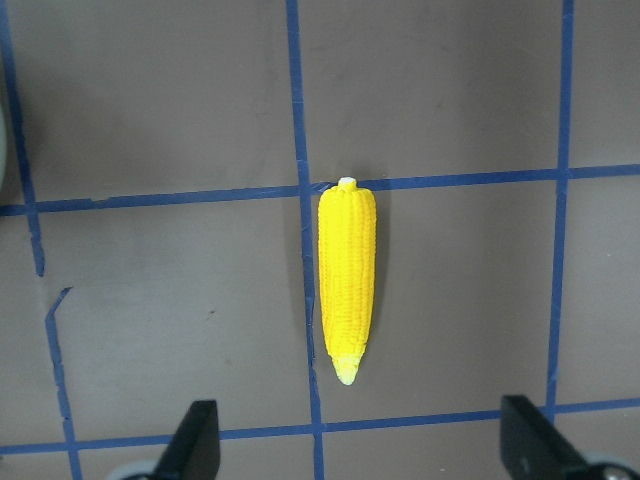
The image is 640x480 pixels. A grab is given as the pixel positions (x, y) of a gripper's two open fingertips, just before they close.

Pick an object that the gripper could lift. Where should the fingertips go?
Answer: [[306, 283], [382, 283]]

